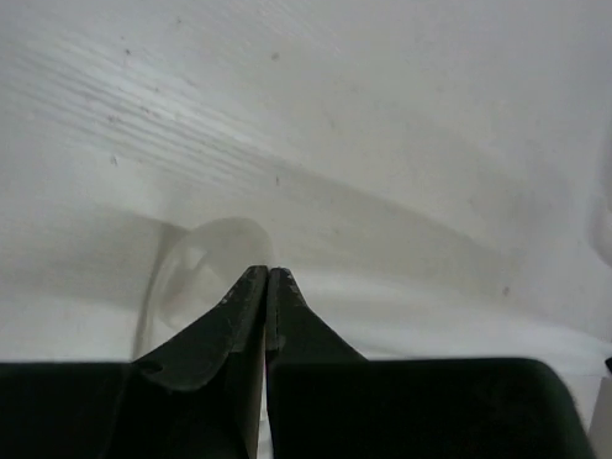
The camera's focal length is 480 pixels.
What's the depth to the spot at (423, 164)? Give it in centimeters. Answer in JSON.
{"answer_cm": 35}

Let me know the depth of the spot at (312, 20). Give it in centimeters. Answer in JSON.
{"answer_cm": 26}

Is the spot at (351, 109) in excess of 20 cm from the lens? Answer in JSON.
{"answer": true}

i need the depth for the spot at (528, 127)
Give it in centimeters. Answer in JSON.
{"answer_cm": 45}

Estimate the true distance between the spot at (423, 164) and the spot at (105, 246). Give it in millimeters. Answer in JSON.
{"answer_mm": 230}

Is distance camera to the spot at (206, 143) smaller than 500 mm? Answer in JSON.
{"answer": true}

